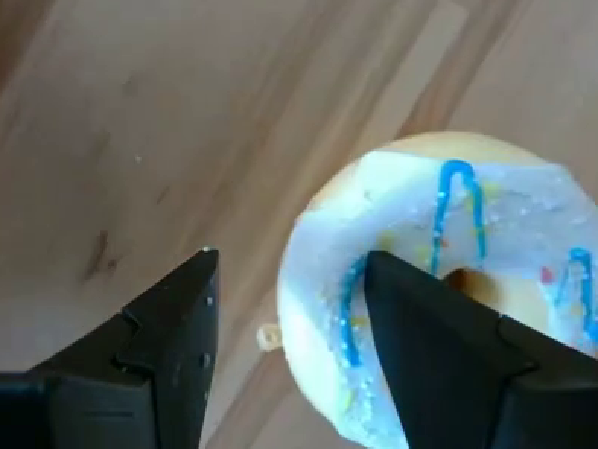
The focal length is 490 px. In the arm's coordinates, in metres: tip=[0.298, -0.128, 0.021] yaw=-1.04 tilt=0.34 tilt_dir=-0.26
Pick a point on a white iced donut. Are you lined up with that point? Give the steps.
White iced donut: pixel (448, 200)
Spot straight below the gripper: (303, 277)
Offset right in the picture ≈ 0.028 m
Offset up in the picture ≈ 0.018 m
Picture right, in the arm's axes = (cos(yaw), sin(yaw)) = (cos(-1.04), sin(-1.04)) = (0.506, -0.862)
Picture up, in the arm's axes = (-sin(yaw), cos(yaw)) = (0.862, 0.506)
Move = offset right * picture right + offset up * picture up = 0.028 * (0.506, -0.862) + 0.018 * (0.862, 0.506) = (0.030, -0.015) m
New position = tip + move = (0.298, -0.128) + (0.030, -0.015) = (0.328, -0.143) m
Length of the move = sqrt(0.030^2 + (-0.015)^2) = 0.034 m
Lined up (within 0.02 m)? 0.034 >= 0.02, so no
